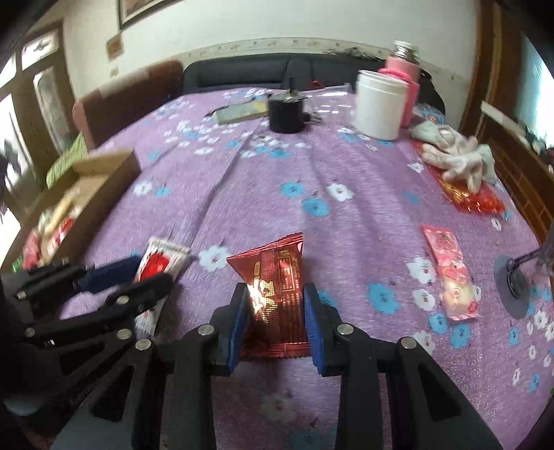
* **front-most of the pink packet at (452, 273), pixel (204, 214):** the pink packet at (452, 273)
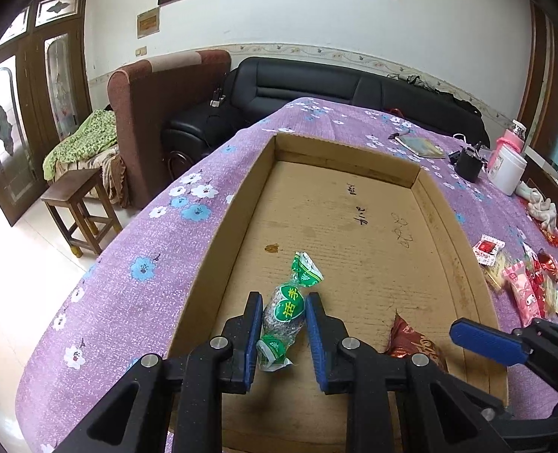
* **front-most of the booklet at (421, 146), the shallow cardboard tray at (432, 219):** the shallow cardboard tray
